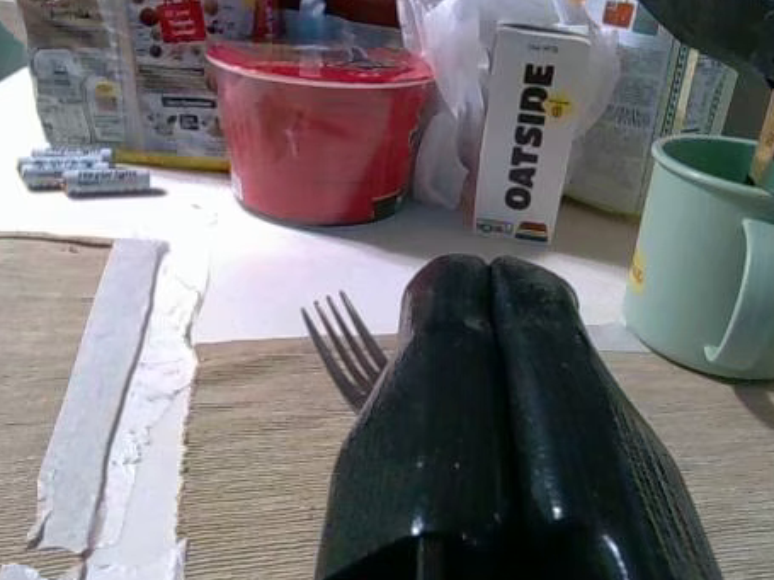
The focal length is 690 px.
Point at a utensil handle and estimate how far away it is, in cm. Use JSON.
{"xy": [756, 310], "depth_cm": 24.7}
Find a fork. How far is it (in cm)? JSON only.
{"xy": [356, 375], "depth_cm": 25.8}
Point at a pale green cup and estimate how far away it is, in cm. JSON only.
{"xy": [737, 262], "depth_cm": 25.6}
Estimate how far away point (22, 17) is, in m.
0.413
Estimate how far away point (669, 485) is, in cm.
6.3
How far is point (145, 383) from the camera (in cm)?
24.4
